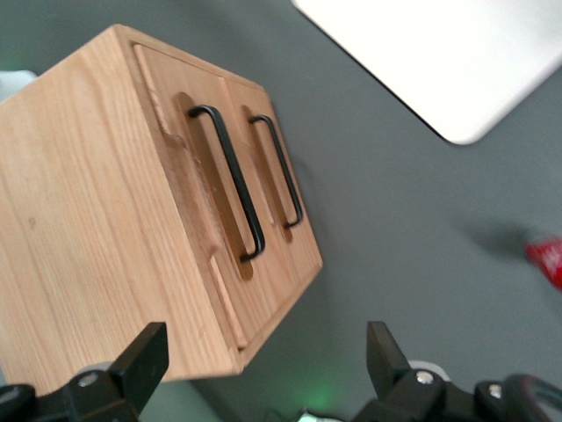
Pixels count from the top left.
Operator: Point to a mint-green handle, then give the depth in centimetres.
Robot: The camera can't see the mint-green handle from here.
Operator: Tell me how far into the scene the thin black handle at pixel [236, 176] sits, measured from the camera. Answer in centimetres. Use a full sentence.
Robot: The camera is separated from the thin black handle at pixel [236, 176] by 34.6 cm.
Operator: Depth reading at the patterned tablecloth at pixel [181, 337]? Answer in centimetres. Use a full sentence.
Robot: I can't answer that: there isn't a patterned tablecloth in the photo.
